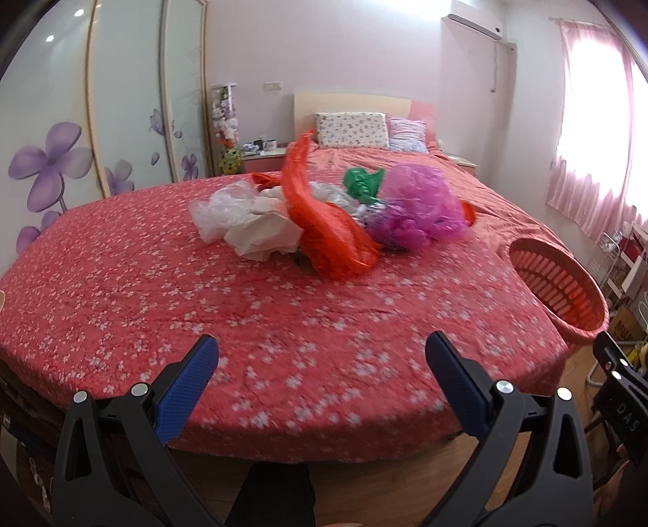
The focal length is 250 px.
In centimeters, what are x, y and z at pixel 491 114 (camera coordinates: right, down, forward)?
(213.0, -188.7, 219.7)

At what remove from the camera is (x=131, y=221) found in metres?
0.392

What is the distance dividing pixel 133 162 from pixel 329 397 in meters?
1.573

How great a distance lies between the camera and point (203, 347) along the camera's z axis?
9.4 centimetres

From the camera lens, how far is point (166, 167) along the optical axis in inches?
57.29

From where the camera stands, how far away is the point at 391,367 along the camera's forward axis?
0.596ft

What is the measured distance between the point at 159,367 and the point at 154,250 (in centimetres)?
21.0

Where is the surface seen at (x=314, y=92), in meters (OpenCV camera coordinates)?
(-0.085, -1.700, 2.052)

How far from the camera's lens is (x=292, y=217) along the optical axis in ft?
0.755

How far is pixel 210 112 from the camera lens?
1954 millimetres

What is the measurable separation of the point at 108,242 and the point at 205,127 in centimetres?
229.4

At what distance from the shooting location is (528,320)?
0.208 m

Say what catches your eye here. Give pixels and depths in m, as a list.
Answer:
- orange-red bag (324, 227): 0.229 m
- green bag (363, 185): 0.391 m
- purple bag (421, 207): 0.293 m
- red flowered cloth (162, 300): 0.228 m

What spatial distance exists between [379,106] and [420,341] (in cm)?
255.9

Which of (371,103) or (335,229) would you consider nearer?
(335,229)

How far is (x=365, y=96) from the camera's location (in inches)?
80.67

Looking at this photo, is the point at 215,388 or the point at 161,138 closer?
the point at 215,388

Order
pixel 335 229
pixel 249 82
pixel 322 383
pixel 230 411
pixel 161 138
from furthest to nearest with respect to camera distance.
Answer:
pixel 249 82 > pixel 161 138 > pixel 335 229 > pixel 322 383 > pixel 230 411
